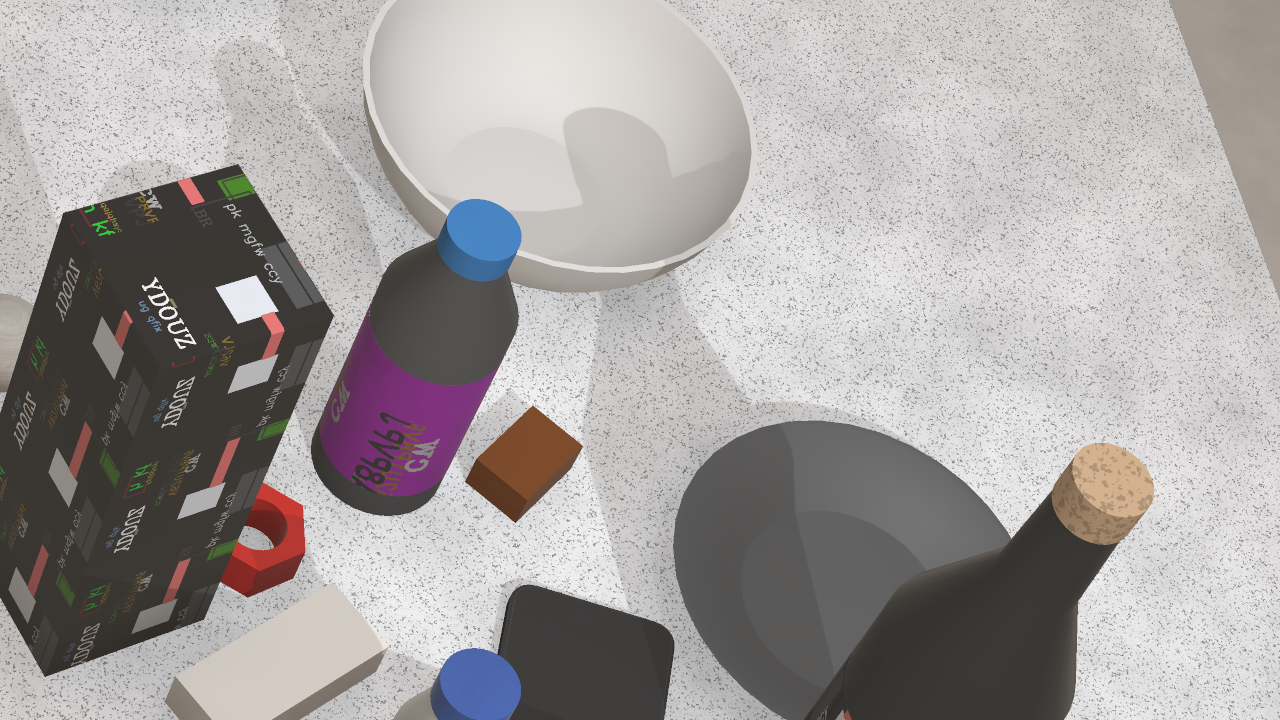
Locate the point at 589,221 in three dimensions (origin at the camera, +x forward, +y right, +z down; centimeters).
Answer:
(155.4, -2.3, -6.2)

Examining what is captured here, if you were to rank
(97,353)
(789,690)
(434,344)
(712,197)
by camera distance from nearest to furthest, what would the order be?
(97,353)
(434,344)
(789,690)
(712,197)

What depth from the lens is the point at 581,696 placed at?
4.577 ft

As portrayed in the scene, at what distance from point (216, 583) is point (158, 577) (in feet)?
0.127

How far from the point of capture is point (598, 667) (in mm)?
1406

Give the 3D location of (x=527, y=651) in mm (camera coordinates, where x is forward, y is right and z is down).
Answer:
(1400, -46, 118)

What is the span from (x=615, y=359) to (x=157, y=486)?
318 mm

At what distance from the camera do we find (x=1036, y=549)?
117.6 centimetres

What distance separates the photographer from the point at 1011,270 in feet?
5.339

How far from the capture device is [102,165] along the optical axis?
1.487 meters

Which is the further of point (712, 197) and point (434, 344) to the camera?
point (712, 197)

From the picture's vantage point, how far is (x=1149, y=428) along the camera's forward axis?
1.596m

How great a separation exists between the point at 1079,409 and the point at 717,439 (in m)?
0.187

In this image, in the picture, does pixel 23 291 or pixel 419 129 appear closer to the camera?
pixel 23 291

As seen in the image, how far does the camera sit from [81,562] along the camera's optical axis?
1.271 metres

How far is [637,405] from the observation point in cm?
150.5

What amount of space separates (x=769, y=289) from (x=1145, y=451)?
0.622 feet

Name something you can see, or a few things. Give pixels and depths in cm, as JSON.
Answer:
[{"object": "block", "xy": [283, 664], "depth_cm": 134.5}, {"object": "box", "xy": [147, 411], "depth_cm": 119.5}]
